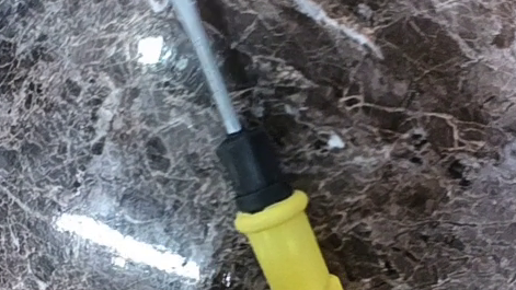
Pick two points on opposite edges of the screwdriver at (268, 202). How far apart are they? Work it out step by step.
Physical span ≈ 1.6 cm
Edges: (237, 215), (299, 190)
Span in the image = √((299 − 237)² + (215 − 190)²) = 67 px
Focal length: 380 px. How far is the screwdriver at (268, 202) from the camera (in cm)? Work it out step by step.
Depth = focal length × physical span ÷ span in the image = 380 × 1.6 ÷ 67 = 9.1 cm
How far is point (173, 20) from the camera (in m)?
0.103
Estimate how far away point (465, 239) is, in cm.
9.4
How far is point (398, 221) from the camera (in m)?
0.097
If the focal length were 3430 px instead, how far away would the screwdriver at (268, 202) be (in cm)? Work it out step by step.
Depth = focal length × physical span ÷ span in the image = 3430 × 1.6 ÷ 67 = 81.9 cm
